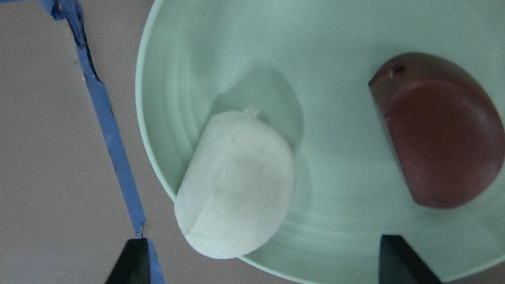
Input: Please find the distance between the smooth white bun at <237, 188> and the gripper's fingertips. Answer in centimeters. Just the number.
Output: 2.6
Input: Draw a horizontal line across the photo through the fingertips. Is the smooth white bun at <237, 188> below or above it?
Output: above
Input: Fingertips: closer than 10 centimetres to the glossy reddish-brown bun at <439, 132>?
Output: yes
